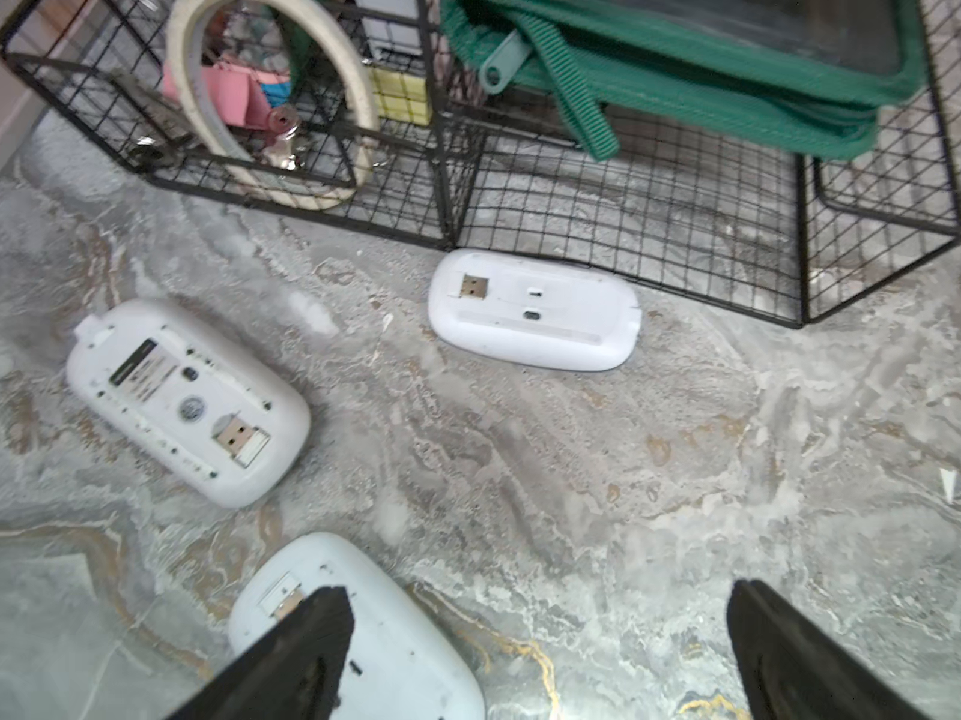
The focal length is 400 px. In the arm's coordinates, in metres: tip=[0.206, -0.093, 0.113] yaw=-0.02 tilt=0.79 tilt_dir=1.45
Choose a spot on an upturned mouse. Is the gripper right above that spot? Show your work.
Upturned mouse: at (373, 648)
Going straight down, the gripper lands at: (517, 551)
Gap right in the picture ≈ -0.056 m
Gap up in the picture ≈ -0.030 m
Picture right, in the arm's axes = (cos(yaw), sin(yaw)) = (cos(-0.02), sin(-0.02)) = (1.000, -0.020)
Picture up, in the arm's axes = (-sin(yaw), cos(yaw)) = (0.020, 1.000)
Move = gap right · picture right + gap up · picture up = -0.056 · (1.000, -0.020) + (-0.030) · (0.020, 1.000) = (-0.057, -0.029) m
Goal = tip + move = (0.206, -0.093) + (-0.057, -0.029) = (0.149, -0.122) m
Length of the move = √((-0.057)² + (-0.029)²) = 0.064 m
Lined up (within 0.02 m)? 0.064 ≥ 0.02, so no
